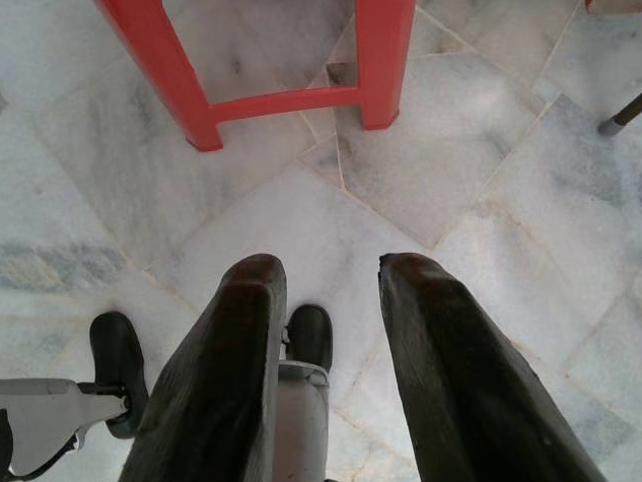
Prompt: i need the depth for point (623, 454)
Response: Depth: 64.9 cm.

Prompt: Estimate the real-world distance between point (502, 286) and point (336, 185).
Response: approx 31.4 cm

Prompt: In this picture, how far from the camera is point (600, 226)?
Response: 66.4 cm, roughly.

